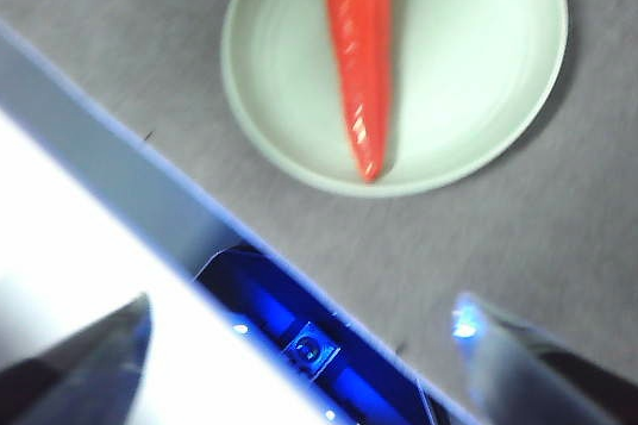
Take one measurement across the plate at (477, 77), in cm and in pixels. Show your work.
Actual span: about 20.1 cm
Opposite edges: (220, 60), (562, 60)
Span in pixels = 562 - 220 = 342 px
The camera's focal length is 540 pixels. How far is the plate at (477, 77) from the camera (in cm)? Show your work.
Distance = focal length * actual span / span in pixels = 540 * 20.1 / 342 = 31.7 cm
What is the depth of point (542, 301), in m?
0.294
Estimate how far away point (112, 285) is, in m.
0.357
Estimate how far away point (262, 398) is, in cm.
31.8
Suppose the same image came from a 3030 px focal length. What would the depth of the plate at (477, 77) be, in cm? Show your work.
Distance = focal length * actual span / span in pixels = 3030 * 20.1 / 342 = 178.1 cm
